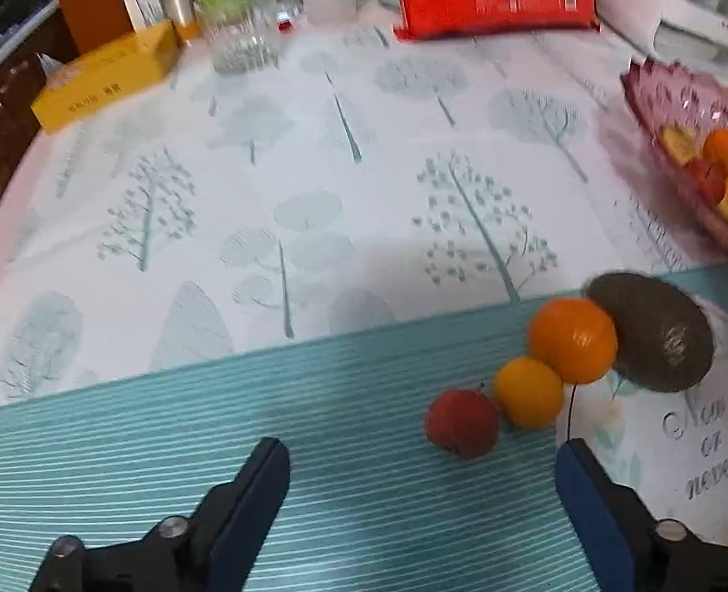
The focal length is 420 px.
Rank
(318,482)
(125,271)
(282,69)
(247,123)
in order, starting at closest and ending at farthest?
(318,482) < (125,271) < (247,123) < (282,69)

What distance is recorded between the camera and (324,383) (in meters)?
0.207

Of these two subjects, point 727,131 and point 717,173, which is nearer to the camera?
point 717,173

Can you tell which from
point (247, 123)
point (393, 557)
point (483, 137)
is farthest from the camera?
point (247, 123)

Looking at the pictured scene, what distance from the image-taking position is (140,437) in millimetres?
197

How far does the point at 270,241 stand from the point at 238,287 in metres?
0.036

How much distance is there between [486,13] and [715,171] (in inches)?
11.68

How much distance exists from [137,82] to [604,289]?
49.3cm

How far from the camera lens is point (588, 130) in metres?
0.306

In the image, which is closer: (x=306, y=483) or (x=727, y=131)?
(x=306, y=483)

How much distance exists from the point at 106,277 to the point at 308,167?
164 millimetres

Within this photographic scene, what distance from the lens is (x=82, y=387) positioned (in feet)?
0.701

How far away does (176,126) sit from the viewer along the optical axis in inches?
13.18

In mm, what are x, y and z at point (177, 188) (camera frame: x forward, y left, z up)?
(289, 144, 84)

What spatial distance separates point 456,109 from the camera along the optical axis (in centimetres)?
31.8

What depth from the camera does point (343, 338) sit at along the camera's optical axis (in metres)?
0.219

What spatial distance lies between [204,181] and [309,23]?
0.290 meters

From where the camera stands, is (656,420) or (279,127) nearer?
(656,420)

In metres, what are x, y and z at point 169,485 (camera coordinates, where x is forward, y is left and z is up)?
(0.184, 0.105, -0.095)

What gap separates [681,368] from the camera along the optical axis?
0.156 m

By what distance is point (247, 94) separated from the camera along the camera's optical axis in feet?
1.146

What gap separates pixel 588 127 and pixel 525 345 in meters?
0.232

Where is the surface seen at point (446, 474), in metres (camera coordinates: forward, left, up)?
(0.180, -0.038, -0.084)
